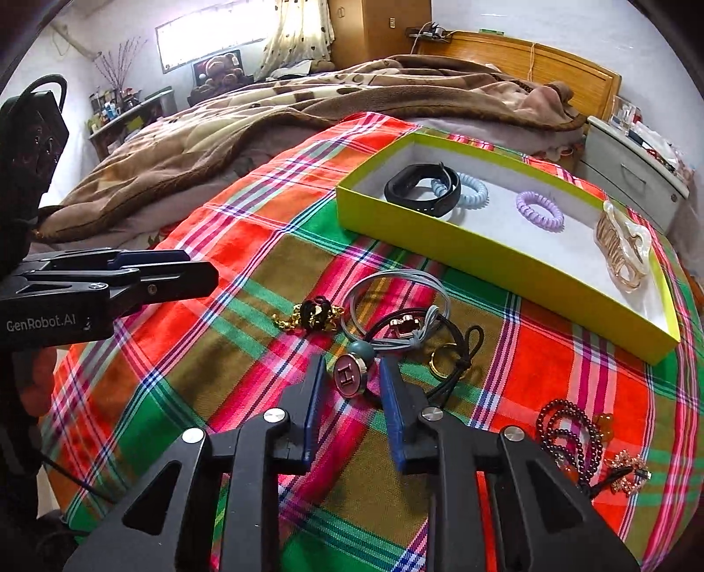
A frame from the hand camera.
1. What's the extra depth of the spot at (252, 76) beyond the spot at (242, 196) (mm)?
approx. 1255 mm
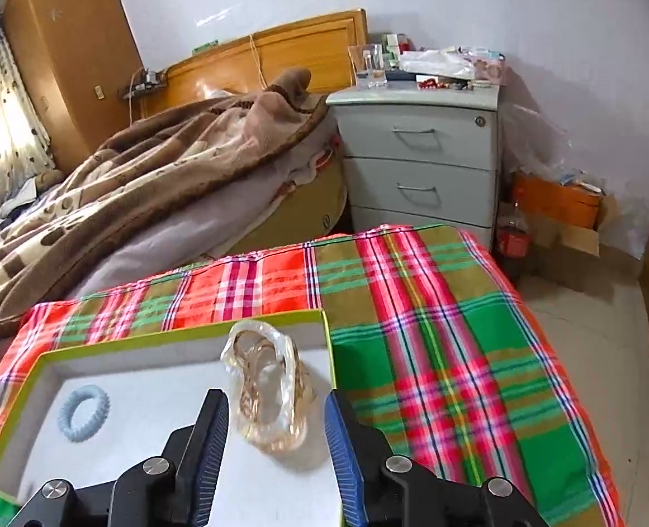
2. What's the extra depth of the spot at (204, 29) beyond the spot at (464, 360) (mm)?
approx. 1145 mm
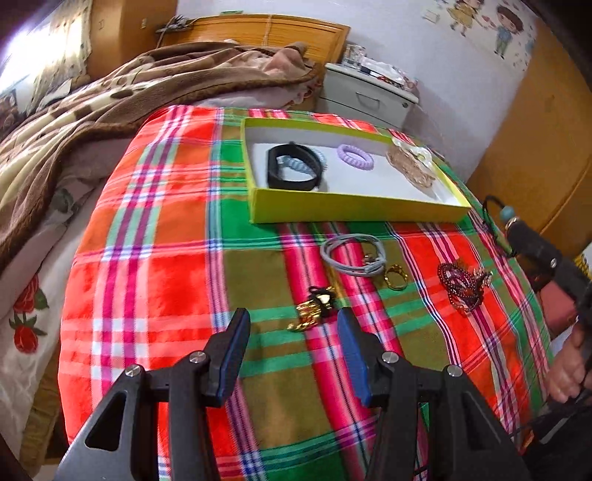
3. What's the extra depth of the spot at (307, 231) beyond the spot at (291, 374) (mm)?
approx. 66 mm
